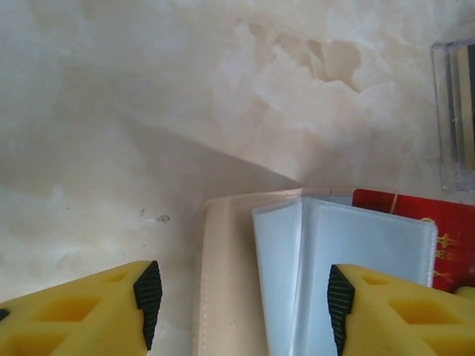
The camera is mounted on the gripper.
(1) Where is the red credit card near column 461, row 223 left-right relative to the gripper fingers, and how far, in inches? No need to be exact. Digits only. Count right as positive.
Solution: +3
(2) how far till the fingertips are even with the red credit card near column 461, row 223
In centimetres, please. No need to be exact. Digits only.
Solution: 4
